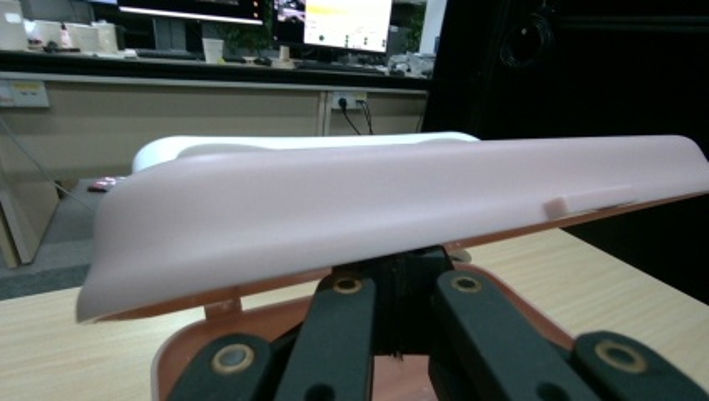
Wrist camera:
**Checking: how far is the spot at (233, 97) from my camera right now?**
The spot at (233, 97) sits about 136.6 centimetres away.

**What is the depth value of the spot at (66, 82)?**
115.4 centimetres or so.

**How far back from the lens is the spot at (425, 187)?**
8.2 centimetres or so.

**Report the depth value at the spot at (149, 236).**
About 6.6 centimetres from the camera.

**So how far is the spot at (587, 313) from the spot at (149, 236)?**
Close to 50.2 centimetres.

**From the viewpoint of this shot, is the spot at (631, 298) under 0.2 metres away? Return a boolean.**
false

